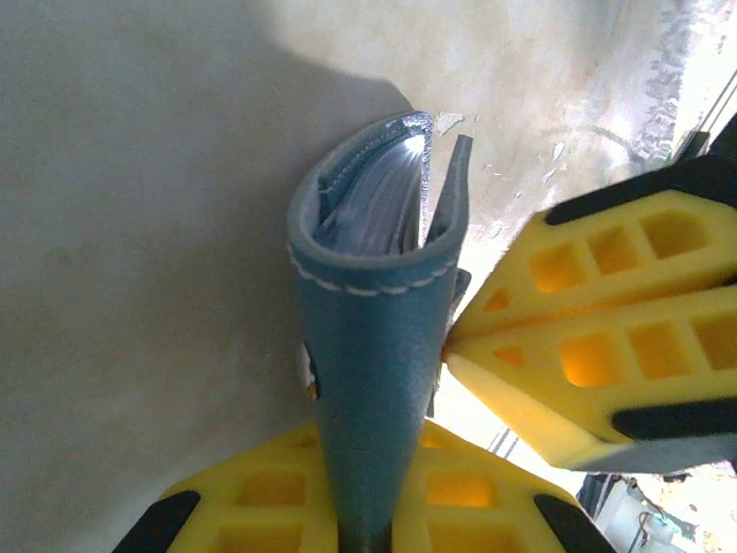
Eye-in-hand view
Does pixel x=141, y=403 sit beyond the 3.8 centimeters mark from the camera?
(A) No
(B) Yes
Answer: B
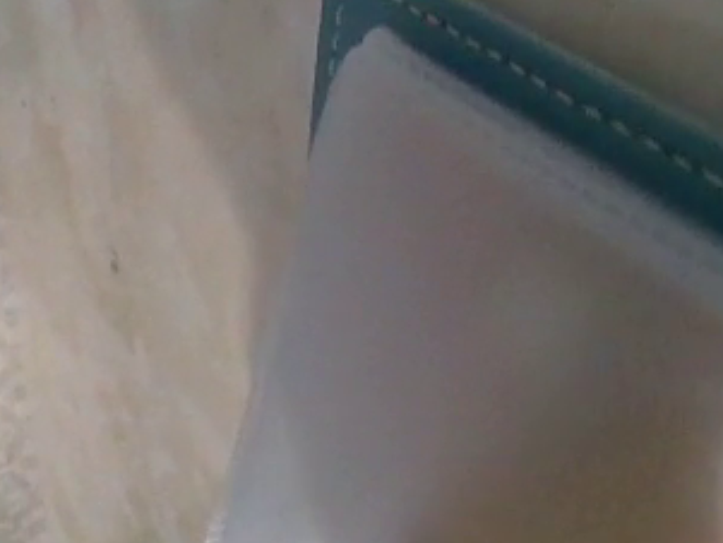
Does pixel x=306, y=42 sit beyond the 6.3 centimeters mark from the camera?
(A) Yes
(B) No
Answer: A
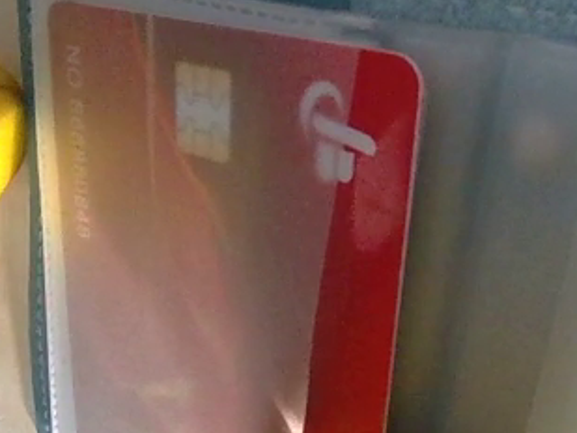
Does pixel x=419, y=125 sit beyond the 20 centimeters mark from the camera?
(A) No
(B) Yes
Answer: A
